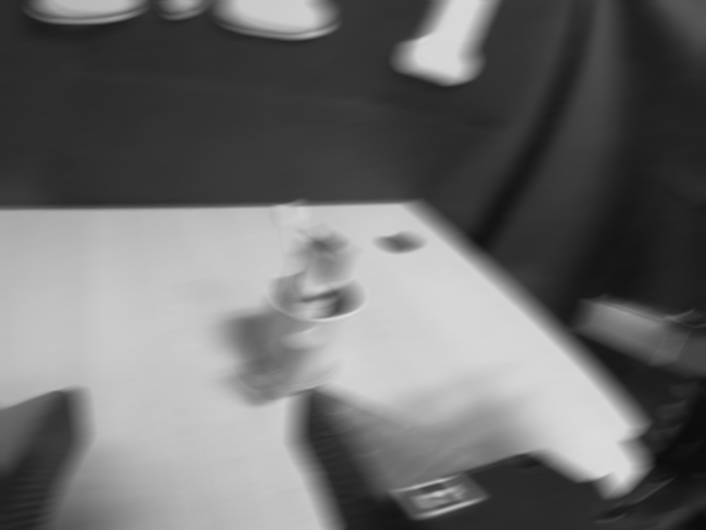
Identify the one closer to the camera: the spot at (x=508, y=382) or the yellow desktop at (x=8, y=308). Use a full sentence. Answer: Comparing the spot at (x=508, y=382) and the yellow desktop at (x=8, y=308), the smaller distance from the camera belongs to the yellow desktop at (x=8, y=308).
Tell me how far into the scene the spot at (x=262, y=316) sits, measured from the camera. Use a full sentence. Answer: The camera sees the spot at (x=262, y=316) at a depth of 46.4 cm.
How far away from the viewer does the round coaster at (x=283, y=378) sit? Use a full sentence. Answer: The range from the camera to the round coaster at (x=283, y=378) is 36.0 cm.
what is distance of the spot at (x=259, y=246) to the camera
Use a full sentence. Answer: From the viewpoint of this photo, the spot at (x=259, y=246) is 57.1 cm away.
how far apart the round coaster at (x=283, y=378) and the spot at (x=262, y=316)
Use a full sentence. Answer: The Euclidean distance from the round coaster at (x=283, y=378) to the spot at (x=262, y=316) measures 12.2 cm.
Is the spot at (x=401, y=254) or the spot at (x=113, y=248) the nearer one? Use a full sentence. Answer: Of the spot at (x=401, y=254) and the spot at (x=113, y=248), nearest the camera position is the spot at (x=113, y=248).
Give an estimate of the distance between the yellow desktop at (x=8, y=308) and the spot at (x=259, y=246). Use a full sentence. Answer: The yellow desktop at (x=8, y=308) and the spot at (x=259, y=246) sit about 33.5 cm from each other.
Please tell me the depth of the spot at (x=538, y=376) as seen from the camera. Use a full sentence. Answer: The camera sees the spot at (x=538, y=376) at a depth of 51.7 cm.
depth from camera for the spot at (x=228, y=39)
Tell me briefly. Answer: The spot at (x=228, y=39) sits 40.1 cm from the camera.
